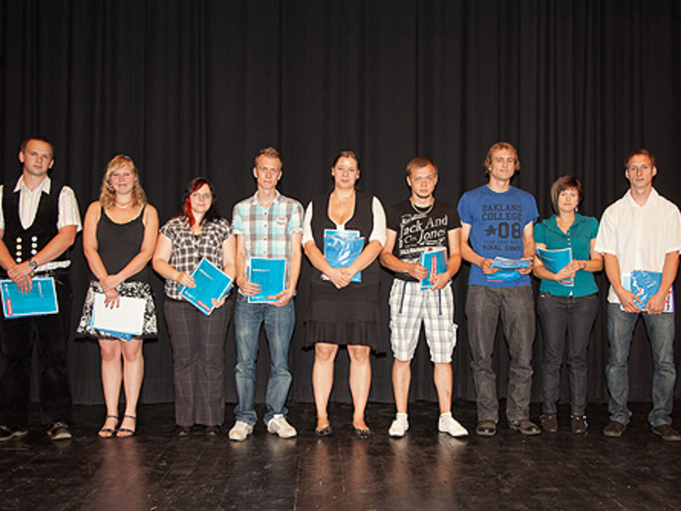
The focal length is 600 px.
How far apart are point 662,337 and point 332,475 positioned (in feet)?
7.74

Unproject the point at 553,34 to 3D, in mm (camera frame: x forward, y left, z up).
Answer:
(5049, -1804, 1867)

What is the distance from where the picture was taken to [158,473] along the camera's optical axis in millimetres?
3112

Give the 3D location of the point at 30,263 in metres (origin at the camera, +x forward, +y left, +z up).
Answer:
(3.75, 1.95, -0.05)

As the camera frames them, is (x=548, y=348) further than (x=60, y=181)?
No

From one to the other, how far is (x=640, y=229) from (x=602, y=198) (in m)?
1.20

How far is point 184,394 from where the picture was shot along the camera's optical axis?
3841 millimetres

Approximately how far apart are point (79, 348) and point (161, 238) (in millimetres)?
1642

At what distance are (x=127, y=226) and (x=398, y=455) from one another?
2203mm

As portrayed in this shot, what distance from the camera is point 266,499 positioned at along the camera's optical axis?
9.05 feet

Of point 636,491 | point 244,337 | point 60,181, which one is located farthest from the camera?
point 60,181

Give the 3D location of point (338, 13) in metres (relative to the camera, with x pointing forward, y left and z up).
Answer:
(4.97, 0.01, 2.01)

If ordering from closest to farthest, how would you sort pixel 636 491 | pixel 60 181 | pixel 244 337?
pixel 636 491 → pixel 244 337 → pixel 60 181

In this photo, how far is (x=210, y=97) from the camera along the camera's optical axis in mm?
4967

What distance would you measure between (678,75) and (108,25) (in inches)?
190

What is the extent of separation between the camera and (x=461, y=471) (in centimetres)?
316

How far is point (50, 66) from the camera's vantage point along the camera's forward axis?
196 inches

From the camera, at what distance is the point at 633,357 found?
16.4 ft

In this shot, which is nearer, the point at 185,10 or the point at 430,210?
the point at 430,210

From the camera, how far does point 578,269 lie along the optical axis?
396 cm

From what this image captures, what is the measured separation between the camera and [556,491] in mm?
2884

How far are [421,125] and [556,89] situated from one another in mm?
1207
